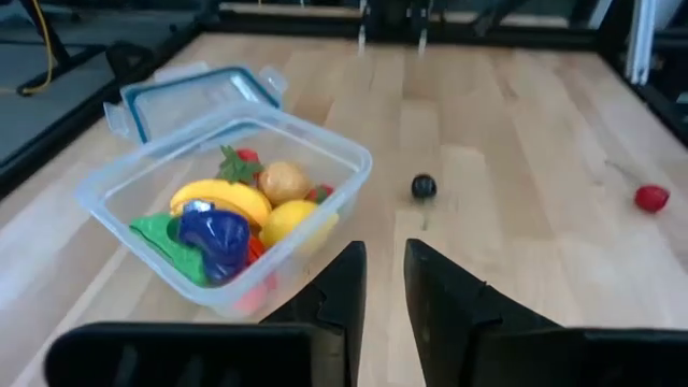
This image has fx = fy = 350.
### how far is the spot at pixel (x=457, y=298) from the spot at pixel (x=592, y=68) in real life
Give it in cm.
66.1 cm.

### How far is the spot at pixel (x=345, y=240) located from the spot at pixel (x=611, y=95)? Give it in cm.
46.6 cm.

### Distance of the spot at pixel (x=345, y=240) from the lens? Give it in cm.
30.2 cm.

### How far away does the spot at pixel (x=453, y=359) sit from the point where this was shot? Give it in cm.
6.4 cm.

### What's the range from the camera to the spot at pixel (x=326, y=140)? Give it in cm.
29.9 cm.

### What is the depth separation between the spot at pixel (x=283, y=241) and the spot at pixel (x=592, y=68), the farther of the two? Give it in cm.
34.3 cm.

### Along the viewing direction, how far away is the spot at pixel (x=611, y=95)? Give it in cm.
49.6 cm.

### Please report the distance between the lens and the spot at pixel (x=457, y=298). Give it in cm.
6.9 cm.

